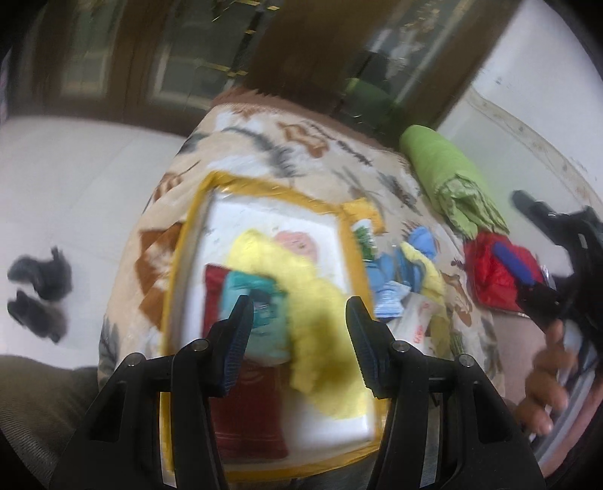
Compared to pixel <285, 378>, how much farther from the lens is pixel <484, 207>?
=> 13.6 inches
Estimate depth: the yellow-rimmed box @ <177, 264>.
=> 6.4 inches
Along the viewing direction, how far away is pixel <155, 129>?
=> 36.9 inches
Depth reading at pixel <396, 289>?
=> 11.5 inches
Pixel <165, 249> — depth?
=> 8.1 inches
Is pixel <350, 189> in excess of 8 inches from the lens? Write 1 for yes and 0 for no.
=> 1
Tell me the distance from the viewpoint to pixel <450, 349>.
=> 12.1 inches
